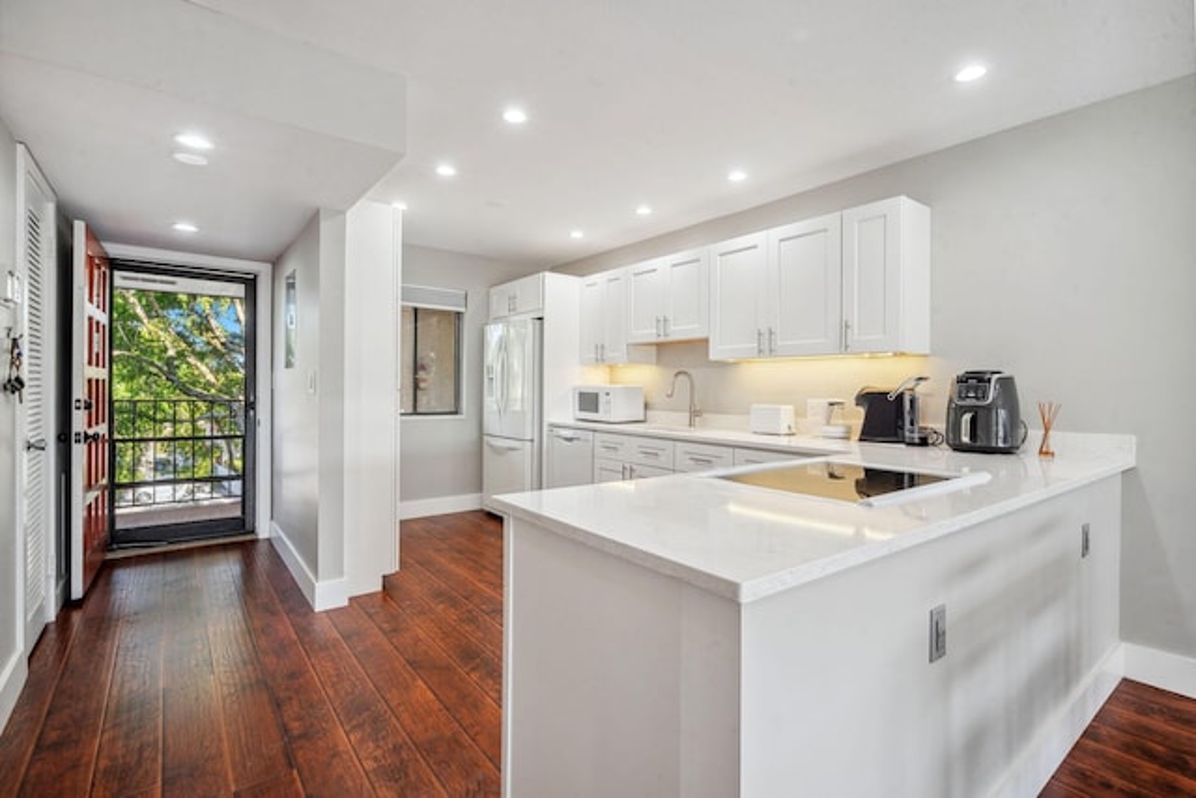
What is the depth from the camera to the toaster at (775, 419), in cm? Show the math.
Edges: (748, 418), (796, 420)
Real span across the line of sight ≈ 28.9 cm
Apparent span = √((796 − 748)² + (420 − 418)²) = 48 px
Focal length ≈ 590 px
Depth = focal length × real span / apparent span = 590 × 28.9 / 48 = 355.2 cm
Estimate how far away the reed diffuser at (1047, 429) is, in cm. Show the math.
Edges: (1049, 401), (1049, 457)
Real span across the line of sight ≈ 25.2 cm
Apparent span = 457 − 401 = 56 px
Depth = focal length × real span / apparent span = 590 × 25.2 / 56 = 265.5 cm
